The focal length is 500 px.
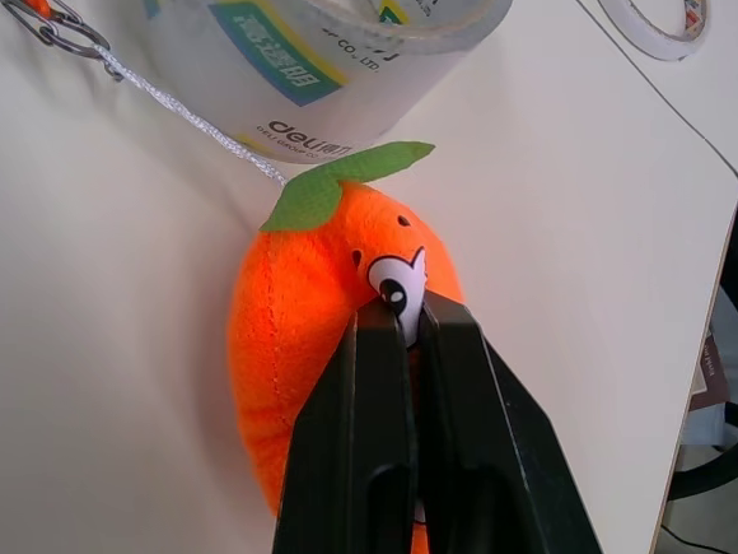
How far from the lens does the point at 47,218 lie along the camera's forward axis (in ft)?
0.362

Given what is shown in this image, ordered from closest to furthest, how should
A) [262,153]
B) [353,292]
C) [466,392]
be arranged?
[466,392] < [353,292] < [262,153]

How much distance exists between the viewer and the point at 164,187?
0.123 metres

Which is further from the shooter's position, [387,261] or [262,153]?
[262,153]

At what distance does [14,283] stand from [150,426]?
0.137 ft

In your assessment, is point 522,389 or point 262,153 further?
point 262,153

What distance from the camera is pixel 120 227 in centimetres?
11.7

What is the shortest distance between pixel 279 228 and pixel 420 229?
1.11 inches

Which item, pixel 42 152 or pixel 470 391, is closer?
pixel 470 391

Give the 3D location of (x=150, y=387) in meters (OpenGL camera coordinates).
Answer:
(-0.049, -0.025, -0.112)

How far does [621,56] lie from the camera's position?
246 mm

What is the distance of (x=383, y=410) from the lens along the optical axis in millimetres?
64

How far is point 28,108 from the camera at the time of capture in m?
0.112

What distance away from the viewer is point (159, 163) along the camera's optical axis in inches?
4.88

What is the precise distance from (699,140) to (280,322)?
10.67 inches

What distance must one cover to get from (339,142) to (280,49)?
3.1 centimetres

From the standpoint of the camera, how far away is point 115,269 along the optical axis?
0.114m

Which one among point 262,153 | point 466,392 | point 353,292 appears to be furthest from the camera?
point 262,153

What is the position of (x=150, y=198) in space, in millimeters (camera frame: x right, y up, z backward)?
(-53, 19, -121)

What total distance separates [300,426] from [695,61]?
1.054 ft

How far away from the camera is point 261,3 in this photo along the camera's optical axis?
95 mm

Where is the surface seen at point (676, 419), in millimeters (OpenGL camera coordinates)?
(128, -59, -205)
